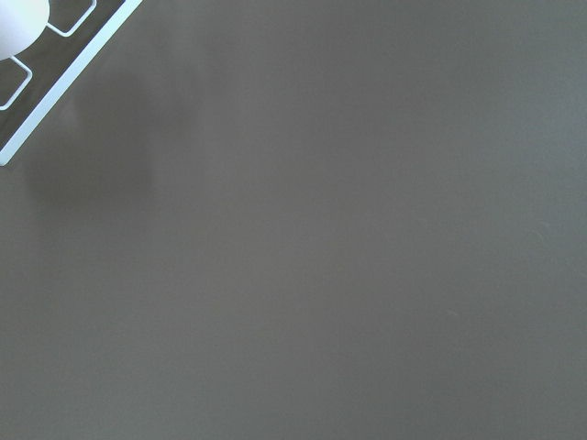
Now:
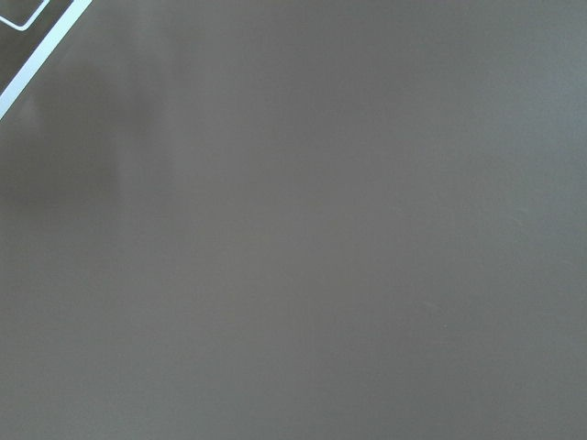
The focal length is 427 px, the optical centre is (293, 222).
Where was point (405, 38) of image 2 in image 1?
[436, 58]
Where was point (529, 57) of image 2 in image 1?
[555, 81]
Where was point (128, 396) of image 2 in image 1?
[154, 395]
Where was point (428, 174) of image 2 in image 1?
[455, 190]
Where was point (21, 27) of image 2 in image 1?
[65, 34]
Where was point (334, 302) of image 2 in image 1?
[359, 311]
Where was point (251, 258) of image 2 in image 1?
[280, 265]
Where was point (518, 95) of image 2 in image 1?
[544, 117]
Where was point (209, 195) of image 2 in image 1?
[241, 202]
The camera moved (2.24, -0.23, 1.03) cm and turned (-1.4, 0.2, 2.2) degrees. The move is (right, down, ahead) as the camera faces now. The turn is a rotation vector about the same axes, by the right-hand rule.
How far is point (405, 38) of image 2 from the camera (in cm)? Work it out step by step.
Match in image 1: (436, 58)
Lens distortion: small
With the camera's turn undone = (436, 58) rotated by (1.4, -0.2, -2.2) degrees = (429, 41)
Parallax in x = 429 − 405 = 24 px
Pixels from centre = 429 − 293 = 136 px
Depth = (focal length × move right − pixels from centre × move ahead) ÷ parallax = (427 × 2.24 − 136 × 1.03) ÷ 24 = (956.48 − 140.08) ÷ 24 = 816.4 ÷ 24 = 34.0 cm
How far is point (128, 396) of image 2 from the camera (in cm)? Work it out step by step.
Match in image 1: (154, 395)
Lens distortion: small
With the camera's turn undone = (154, 395) rotated by (1.4, -0.2, -2.2) degrees = (160, 388)
Parallax in x = 160 − 128 = 32 px
Pixels from centre = 160 − 293 = -133 px
Depth = (focal length × move right − pixels from centre × move ahead) ÷ parallax = (427 × 2.24 − (-133) × 1.03) ÷ 32 = (956.48 − (-136.99)) ÷ 32 = 1093.47 ÷ 32 = 34.2 cm
